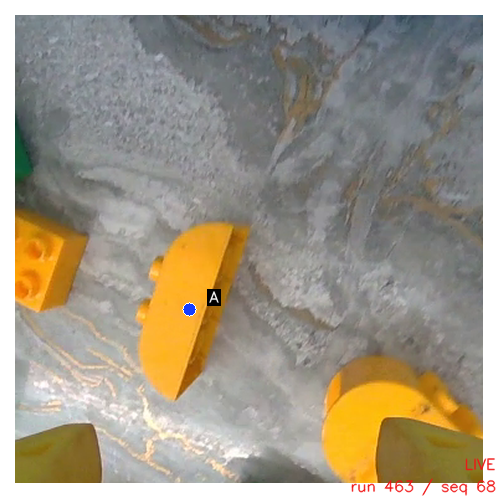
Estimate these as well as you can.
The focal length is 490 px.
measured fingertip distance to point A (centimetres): 7.2
